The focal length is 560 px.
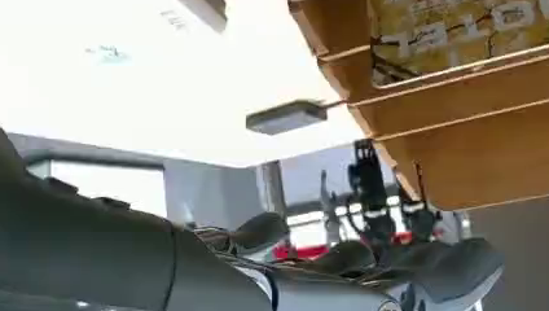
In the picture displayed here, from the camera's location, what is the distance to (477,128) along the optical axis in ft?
0.815

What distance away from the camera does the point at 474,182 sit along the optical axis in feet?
0.799

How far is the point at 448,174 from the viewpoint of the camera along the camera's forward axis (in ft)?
0.818

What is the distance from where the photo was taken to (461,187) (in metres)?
0.245

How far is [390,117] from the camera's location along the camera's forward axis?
21.3cm

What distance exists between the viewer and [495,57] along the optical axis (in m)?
0.118

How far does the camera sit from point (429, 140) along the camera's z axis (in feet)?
0.840

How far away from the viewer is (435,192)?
0.250m
